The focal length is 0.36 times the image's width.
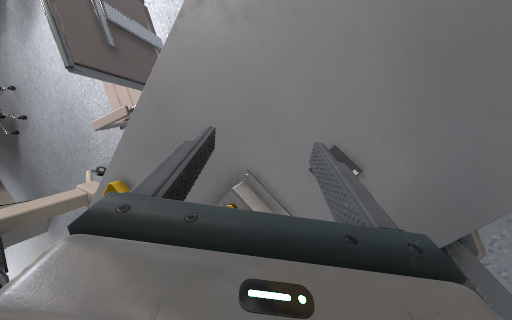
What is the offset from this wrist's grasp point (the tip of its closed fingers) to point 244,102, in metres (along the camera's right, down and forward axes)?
(-0.031, -0.100, 0.191)

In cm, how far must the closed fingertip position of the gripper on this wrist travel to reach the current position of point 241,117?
21.6

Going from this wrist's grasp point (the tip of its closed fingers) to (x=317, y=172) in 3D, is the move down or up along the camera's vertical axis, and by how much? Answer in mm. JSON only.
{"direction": "down", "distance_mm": 27}

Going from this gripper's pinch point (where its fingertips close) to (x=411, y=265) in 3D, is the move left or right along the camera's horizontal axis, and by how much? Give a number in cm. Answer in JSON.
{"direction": "right", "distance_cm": 4.3}

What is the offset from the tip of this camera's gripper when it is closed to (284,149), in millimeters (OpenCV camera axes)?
(47, -5, 178)

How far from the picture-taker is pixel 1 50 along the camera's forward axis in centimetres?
238.0

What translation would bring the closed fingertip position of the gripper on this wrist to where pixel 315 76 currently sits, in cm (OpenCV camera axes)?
(9.3, -12.7, 13.2)

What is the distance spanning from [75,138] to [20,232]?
1.537 metres

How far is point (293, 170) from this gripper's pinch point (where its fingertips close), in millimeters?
193

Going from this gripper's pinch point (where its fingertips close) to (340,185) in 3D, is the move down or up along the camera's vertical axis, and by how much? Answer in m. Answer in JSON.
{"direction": "down", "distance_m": 0.032}

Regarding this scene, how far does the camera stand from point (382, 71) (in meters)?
0.303

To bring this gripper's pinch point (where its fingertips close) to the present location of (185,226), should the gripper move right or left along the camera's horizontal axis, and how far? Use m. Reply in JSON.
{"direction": "left", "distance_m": 0.032}

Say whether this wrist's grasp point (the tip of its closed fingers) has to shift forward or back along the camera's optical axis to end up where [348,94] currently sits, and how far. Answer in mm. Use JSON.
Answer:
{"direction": "forward", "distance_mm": 118}

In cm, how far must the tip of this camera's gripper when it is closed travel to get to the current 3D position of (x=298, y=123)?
18.0

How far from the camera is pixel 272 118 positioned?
1.256 ft

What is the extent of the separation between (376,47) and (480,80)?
137mm

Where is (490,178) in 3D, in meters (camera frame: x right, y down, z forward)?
(0.327, 0.026, 0.278)

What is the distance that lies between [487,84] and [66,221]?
3685 mm

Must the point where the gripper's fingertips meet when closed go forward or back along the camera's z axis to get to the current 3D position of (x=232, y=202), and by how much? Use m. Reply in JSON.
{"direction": "forward", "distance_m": 0.173}

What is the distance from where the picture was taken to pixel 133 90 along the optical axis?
3.422ft
